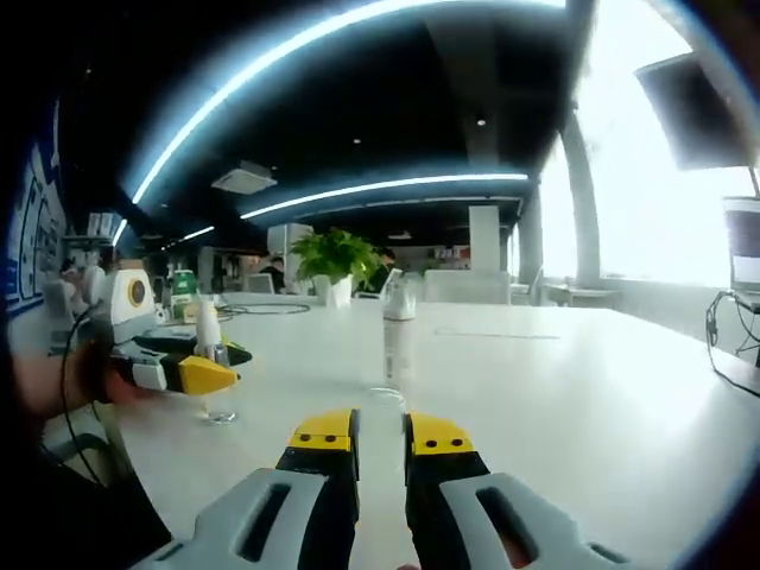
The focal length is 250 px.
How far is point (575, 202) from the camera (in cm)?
207.6
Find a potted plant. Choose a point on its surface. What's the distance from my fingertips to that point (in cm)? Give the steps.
Where the fingertips would meet: pixel (411, 396), depth ~ 12.8 cm
Potted plant: pixel (339, 260), depth ~ 92.0 cm
Ahead = object depth - fingertip depth = 92.0 - 12.8 = 79.2 cm
Right of the fingertips ~ -20.3 cm
Down from the fingertips ~ -17.7 cm
Straight-line distance = sqrt(ahead**2 + right**2 + down**2) = sqrt(79.2**2 + (-20.3)**2 + (-17.7)**2) = 83.7 cm
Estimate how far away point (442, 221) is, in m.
5.625
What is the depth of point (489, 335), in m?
0.533
